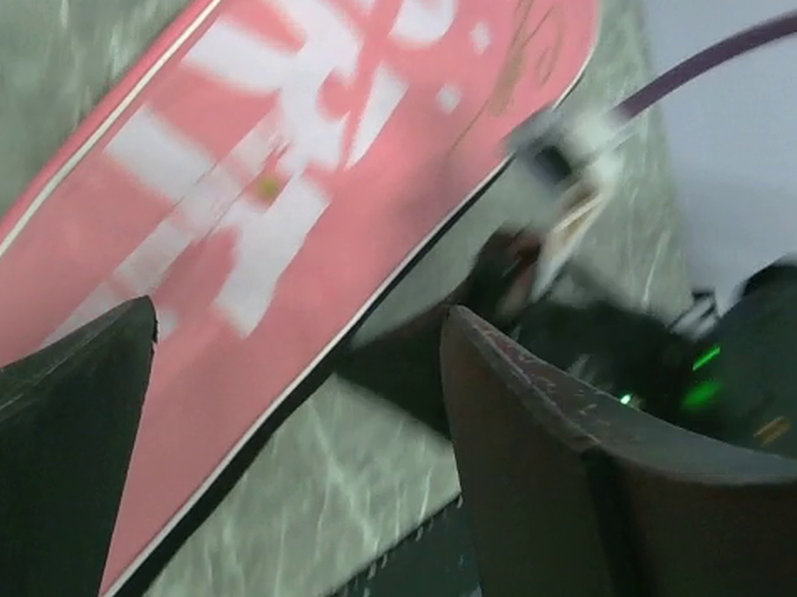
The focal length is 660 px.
Would the hand remain short of the pink cover at 317,114 following a 0.089 m forward move along its axis?
a) Yes
b) No
a) Yes
